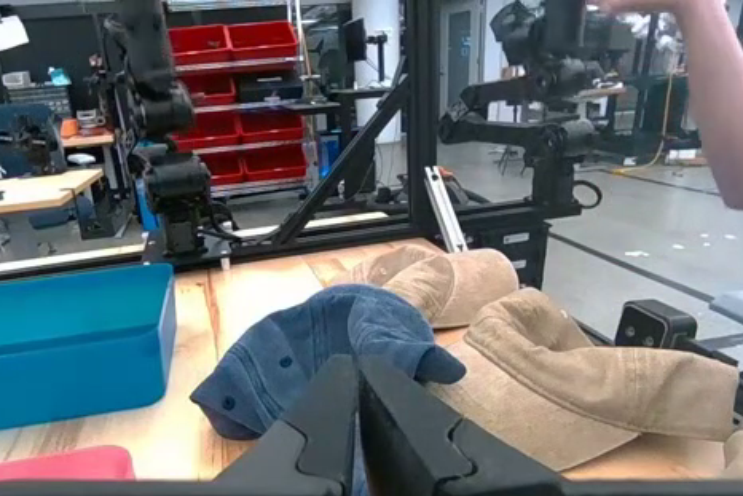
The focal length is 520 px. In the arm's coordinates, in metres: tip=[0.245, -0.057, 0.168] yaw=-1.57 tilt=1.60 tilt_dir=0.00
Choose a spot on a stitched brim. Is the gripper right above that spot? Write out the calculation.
Stitched brim: pixel (563, 439)
Where the gripper would land: below the picture
Gap right in the picture ≈ 0.141 m
Gap up in the picture ≈ 0.185 m
Picture right, in the arm's axes = (cos(yaw), sin(yaw)) = (cos(-1.57), sin(-1.57)) = (0.001, -1.000)
Picture up, in the arm's axes = (-sin(yaw), cos(yaw)) = (1.000, 0.001)
Move = gap right × picture right + gap up × picture up = 0.141 × (0.001, -1.000) + 0.185 × (1.000, 0.001) = (0.185, -0.141) m
Target = tip + move = (0.245, -0.057) + (0.185, -0.141) = (0.430, -0.198) m
Length of the move = √(0.185² + (-0.141)²) = 0.233 m
Lined up (within 0.02 m)? 0.233 ≥ 0.02, so no
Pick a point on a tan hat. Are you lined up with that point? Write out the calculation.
Tan hat: pixel (566, 396)
Where the gripper would land: below the picture
Gap right in the picture ≈ 0.148 m
Gap up in the picture ≈ 0.200 m
Picture right, in the arm's axes = (cos(yaw), sin(yaw)) = (cos(-1.57), sin(-1.57)) = (0.001, -1.000)
Picture up, in the arm's axes = (-sin(yaw), cos(yaw)) = (1.000, 0.001)
Move = gap right × picture right + gap up × picture up = 0.148 × (0.001, -1.000) + 0.200 × (1.000, 0.001) = (0.200, -0.148) m
Target = tip + move = (0.245, -0.057) + (0.200, -0.148) = (0.445, -0.205) m
Length of the move = √(0.200² + (-0.148)²) = 0.249 m
Lined up (within 0.02 m)? 0.249 ≥ 0.02, so no
